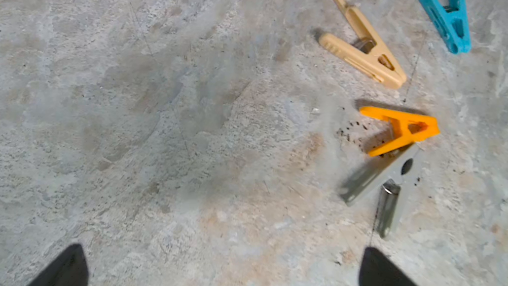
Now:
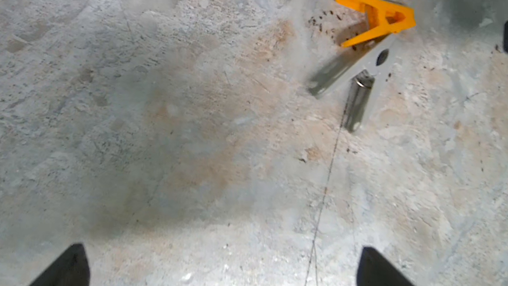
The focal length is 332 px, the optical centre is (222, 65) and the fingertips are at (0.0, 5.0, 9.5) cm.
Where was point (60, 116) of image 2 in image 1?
[135, 222]
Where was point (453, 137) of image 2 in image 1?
[492, 241]
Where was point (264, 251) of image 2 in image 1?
out of view
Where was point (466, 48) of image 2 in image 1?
[498, 150]
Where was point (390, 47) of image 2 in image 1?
[414, 156]
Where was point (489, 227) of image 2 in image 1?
out of view
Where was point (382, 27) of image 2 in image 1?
[405, 137]
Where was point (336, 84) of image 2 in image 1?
[365, 191]
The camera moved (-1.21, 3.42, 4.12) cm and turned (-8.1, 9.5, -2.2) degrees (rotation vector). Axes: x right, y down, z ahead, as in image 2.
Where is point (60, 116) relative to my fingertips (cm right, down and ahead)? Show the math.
In image 1: (135, 222)
Lens distortion: small, but non-square pixels can throw off triangulation
Depth by eye ≈ 15.3 cm
Right of the camera ≈ -7.4 cm
Down from the camera ≈ 2.2 cm
From the fingertips = (right, down, depth) - fingertips = (-7.4, 2.2, 15.3) - (0.0, 5.0, 9.5) = (-7.4, -2.8, 5.8) cm
Would the fingertips close on that exact spot? no
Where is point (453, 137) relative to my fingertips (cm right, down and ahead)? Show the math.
In image 1: (492, 241)
Lens distortion: small
Without the rotation = (492, 241) rotated by (8.1, -9.5, 2.2) degrees = (394, 178)
Disparity in x = 394 - 453 = -59 px
Pixels from centre = 394 - 222 = 172 px
Depth = (focal length * move right - pixels from centre * move ahead) / disparity = (332 * (-1.21) - 172 * 4.12) / (-59) = (-401.72 - 708.64) / (-59) = -1110.36 / (-59) = 18.8 cm
Right of the camera ≈ 13.2 cm
Down from the camera ≈ 3.8 cm
From the fingertips = (right, down, depth) - fingertips = (13.2, 3.8, 18.8) - (0.0, 5.0, 9.5) = (13.2, -1.2, 9.3) cm
Would the fingertips close on that exact spot? no
